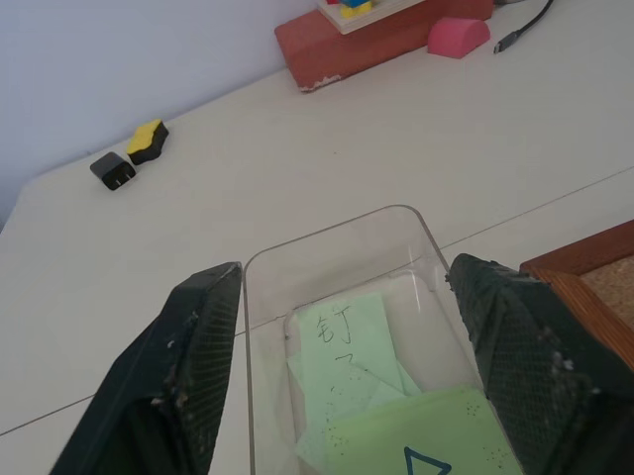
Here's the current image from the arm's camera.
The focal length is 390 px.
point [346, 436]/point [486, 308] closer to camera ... point [486, 308]
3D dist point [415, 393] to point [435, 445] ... 2.7 centimetres
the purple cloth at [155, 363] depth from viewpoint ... not visible
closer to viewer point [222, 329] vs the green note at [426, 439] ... point [222, 329]
